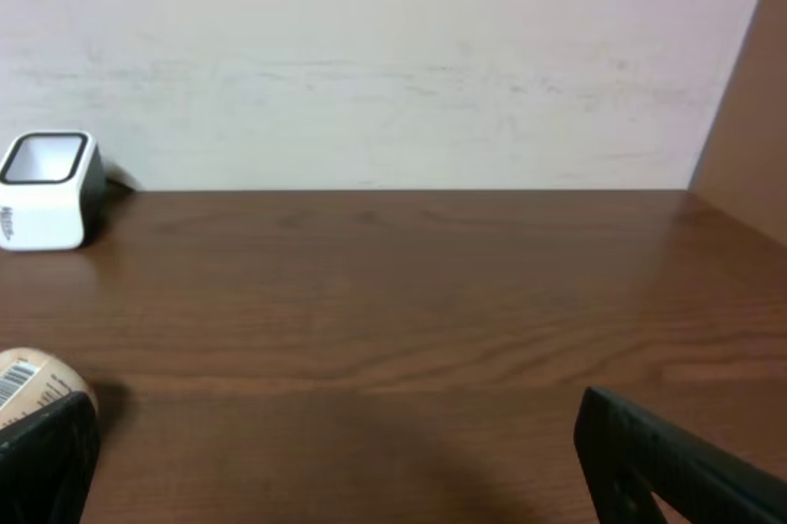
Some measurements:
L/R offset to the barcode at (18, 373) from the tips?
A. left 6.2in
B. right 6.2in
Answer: A.
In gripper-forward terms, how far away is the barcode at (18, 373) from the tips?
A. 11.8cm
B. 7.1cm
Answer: A.
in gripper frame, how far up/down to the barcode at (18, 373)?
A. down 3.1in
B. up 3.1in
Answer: A.
